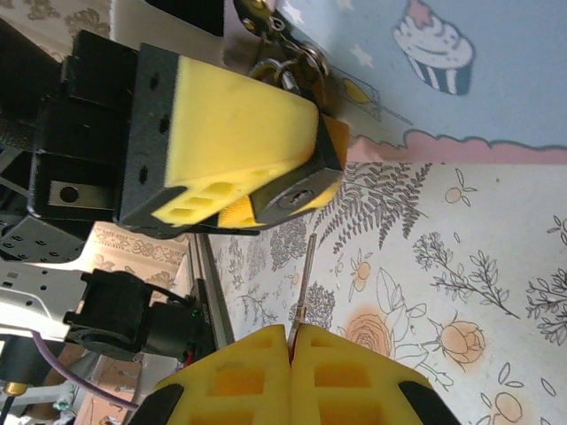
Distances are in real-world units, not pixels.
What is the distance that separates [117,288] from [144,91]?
1.138 ft

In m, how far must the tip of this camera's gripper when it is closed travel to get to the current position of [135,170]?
0.07

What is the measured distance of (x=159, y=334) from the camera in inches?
15.87

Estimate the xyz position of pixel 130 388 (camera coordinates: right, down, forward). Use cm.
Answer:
(-31.1, 35.2, 68.4)

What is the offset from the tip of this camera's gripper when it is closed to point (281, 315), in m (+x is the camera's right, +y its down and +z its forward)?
(-0.005, 0.046, 0.180)

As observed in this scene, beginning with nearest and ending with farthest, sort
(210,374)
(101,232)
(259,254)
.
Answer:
(210,374) < (259,254) < (101,232)

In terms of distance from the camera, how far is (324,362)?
71 mm

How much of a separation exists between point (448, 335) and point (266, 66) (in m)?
0.12

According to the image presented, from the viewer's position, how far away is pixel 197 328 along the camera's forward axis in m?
0.42

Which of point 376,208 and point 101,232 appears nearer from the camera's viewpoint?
point 376,208

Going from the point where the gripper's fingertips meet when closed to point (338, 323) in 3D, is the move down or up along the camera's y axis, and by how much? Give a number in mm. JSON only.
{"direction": "down", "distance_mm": 31}

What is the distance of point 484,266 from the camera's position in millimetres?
137

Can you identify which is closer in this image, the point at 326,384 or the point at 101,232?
the point at 326,384

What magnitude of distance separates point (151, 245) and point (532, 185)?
703 millimetres

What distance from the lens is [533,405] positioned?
108 mm

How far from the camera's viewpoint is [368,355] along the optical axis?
0.239 ft

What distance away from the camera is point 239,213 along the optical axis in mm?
123

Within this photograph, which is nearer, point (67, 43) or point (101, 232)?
point (67, 43)

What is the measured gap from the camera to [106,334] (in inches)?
14.48

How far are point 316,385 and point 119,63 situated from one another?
0.406ft

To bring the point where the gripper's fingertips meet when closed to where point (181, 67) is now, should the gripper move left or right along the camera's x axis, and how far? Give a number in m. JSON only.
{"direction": "left", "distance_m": 0.027}

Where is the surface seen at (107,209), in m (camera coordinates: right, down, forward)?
(-0.069, -0.001, 0.134)

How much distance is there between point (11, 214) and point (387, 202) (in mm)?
225

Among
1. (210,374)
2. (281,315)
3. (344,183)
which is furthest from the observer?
(281,315)

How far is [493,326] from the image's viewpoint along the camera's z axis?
12.7 centimetres

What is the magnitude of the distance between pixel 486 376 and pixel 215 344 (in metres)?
0.32

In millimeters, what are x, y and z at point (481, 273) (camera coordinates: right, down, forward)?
(78, 24, 137)
